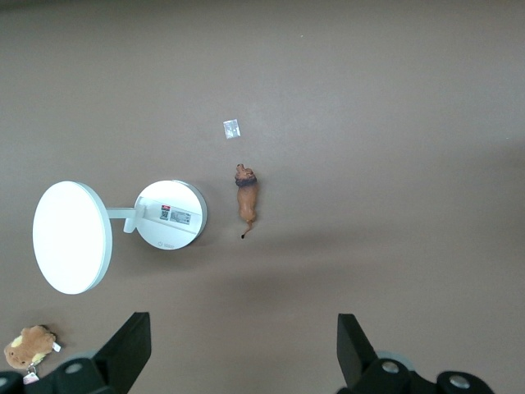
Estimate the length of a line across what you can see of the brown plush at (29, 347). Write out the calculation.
Actual span ≈ 5.5 cm
Opposite edges: (19, 337), (41, 359)
Span in pixels = √((41 - 19)² + (359 - 337)²) = 31 px
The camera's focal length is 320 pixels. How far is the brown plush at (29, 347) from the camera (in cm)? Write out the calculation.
Depth = focal length · actual span / span in pixels = 320 · 5.5 / 31 = 56.8 cm
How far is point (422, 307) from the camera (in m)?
0.562
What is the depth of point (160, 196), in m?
0.530
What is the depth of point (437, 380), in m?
0.101
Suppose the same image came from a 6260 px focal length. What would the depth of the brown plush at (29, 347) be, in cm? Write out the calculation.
Depth = focal length · actual span / span in pixels = 6260 · 5.5 / 31 = 1110.6 cm
